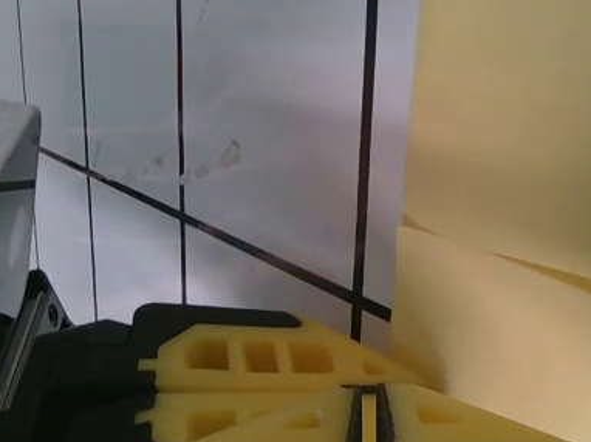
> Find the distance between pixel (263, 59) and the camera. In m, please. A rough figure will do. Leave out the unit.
0.19
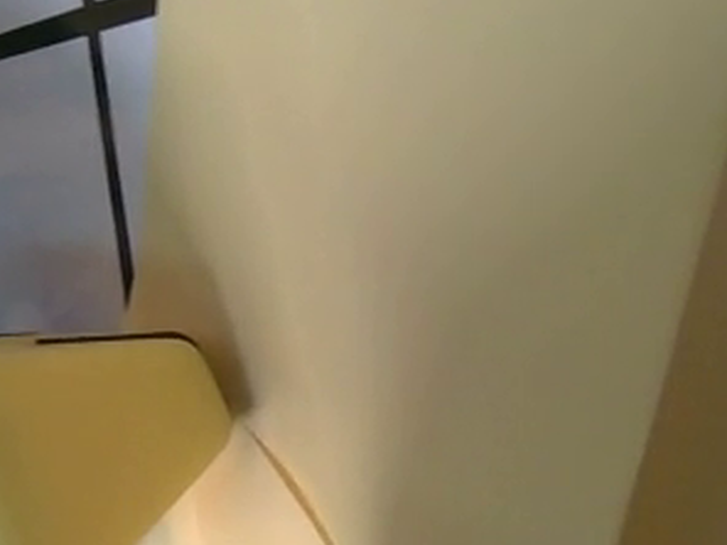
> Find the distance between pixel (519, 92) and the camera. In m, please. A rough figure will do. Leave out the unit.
0.09
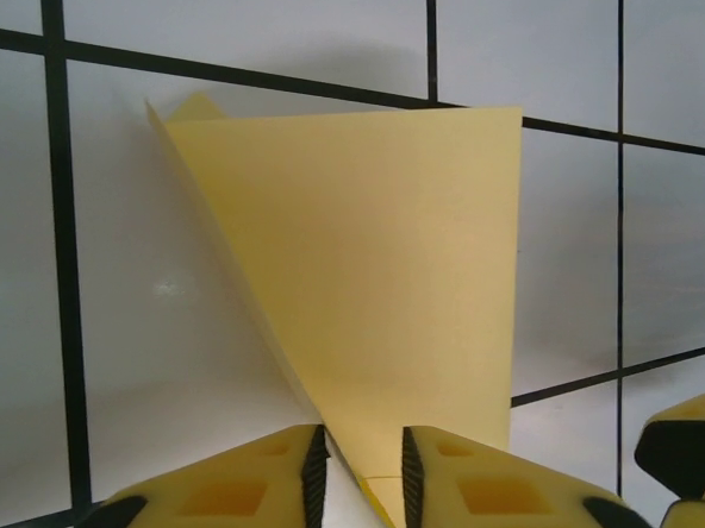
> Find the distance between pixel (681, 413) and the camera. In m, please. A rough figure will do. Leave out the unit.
0.14
